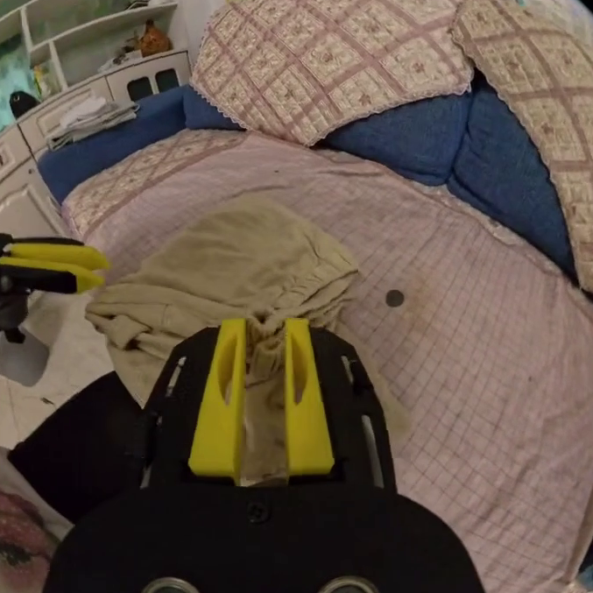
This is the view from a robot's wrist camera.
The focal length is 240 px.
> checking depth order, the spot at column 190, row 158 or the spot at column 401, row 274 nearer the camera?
spot at column 401, row 274
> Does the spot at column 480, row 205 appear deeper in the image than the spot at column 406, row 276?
Yes.
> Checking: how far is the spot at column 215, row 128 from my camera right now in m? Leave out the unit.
0.862
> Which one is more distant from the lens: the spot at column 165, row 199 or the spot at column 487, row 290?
spot at column 165, row 199
